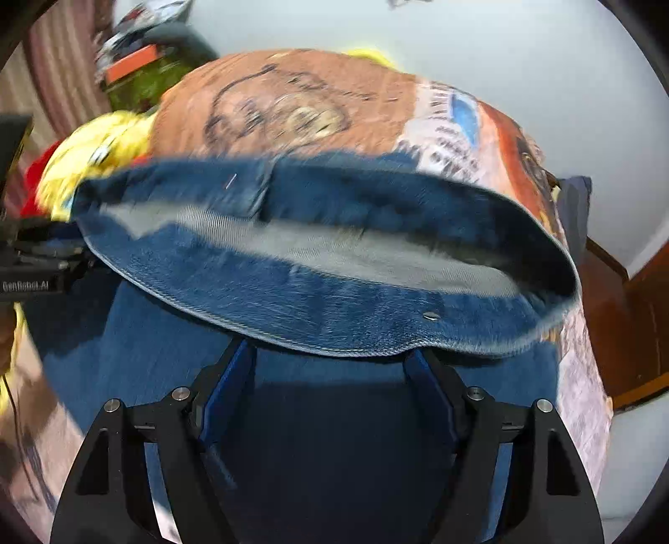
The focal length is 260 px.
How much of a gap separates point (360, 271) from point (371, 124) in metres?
0.299

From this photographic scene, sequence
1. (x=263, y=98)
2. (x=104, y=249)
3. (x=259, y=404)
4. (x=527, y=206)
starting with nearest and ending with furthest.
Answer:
(x=259, y=404) → (x=104, y=249) → (x=527, y=206) → (x=263, y=98)

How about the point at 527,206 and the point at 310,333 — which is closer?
the point at 310,333

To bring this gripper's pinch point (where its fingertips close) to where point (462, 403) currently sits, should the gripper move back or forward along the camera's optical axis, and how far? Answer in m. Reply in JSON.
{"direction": "back", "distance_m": 0.064}

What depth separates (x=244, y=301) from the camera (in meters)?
0.119

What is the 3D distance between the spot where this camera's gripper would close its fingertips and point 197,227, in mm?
106

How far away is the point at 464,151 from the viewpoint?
0.844 feet

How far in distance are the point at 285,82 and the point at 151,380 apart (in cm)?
44.1

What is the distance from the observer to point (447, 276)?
135mm

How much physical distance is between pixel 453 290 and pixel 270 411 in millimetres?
111

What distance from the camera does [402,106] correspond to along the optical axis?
337mm

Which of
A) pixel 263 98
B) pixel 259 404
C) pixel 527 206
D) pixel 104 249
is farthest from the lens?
pixel 263 98

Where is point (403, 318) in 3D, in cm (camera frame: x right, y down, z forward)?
(3.7, 1.9, 11.7)

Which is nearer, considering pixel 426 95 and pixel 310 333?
pixel 310 333

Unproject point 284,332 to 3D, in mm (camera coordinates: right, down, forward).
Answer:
(-18, 24, 111)

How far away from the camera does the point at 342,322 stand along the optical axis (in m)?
0.118

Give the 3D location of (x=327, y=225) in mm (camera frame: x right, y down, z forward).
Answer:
(2, -29, 145)

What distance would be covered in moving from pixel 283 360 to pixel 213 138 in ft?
1.171

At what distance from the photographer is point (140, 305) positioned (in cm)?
12.0

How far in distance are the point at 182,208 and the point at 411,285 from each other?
15.2cm

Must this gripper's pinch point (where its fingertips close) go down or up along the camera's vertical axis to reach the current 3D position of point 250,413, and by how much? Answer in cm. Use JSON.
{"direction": "down", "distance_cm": 2.2}

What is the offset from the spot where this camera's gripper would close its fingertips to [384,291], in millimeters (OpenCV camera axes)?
(29, -29, 0)

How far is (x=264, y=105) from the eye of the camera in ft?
1.057

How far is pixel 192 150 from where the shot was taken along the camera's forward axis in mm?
321

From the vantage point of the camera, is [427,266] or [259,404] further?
[427,266]

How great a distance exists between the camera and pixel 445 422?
63 mm

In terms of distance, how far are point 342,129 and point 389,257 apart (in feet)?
0.928
